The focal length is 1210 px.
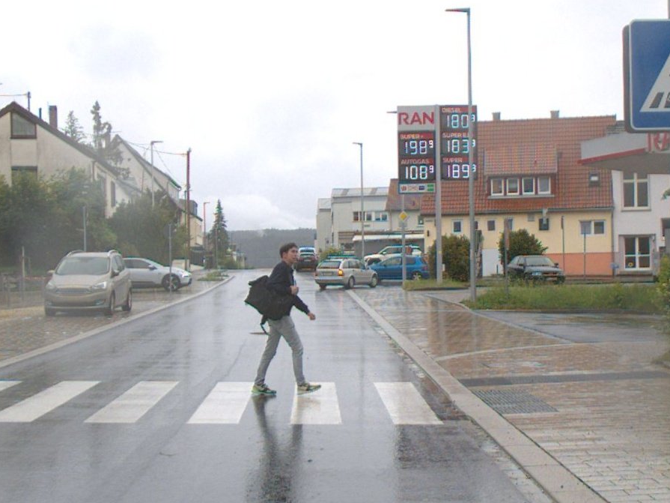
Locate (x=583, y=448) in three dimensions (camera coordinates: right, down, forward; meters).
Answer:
(1.86, 1.40, 9.00)

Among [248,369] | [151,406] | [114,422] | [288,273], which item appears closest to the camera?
[114,422]

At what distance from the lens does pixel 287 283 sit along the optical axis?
556 inches

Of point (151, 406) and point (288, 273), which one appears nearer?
point (151, 406)

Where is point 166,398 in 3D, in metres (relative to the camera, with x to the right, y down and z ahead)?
(-1.91, 1.58, 13.70)

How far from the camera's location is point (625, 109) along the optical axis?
8.64 m

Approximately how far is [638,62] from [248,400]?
21.7ft

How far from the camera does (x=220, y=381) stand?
15.3 metres

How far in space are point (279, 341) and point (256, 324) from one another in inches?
20.0

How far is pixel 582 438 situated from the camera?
10.2 m

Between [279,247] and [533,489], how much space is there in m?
6.39

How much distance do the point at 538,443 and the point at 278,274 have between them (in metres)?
4.67

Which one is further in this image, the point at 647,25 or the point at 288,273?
the point at 288,273

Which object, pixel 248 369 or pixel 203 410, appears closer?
pixel 203 410

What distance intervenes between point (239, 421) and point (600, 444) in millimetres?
3784

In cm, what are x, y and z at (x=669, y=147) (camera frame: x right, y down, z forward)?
(1196, -354, 4318)

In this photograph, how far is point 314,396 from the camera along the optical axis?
546 inches

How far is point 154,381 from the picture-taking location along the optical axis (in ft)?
50.4

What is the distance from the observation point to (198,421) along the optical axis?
1180 centimetres

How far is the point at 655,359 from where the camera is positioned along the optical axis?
54.6 ft

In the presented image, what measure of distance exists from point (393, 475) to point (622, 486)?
5.31 ft

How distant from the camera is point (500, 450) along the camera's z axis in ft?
32.4

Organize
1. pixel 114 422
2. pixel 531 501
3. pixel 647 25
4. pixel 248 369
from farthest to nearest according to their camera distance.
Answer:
pixel 248 369, pixel 114 422, pixel 647 25, pixel 531 501
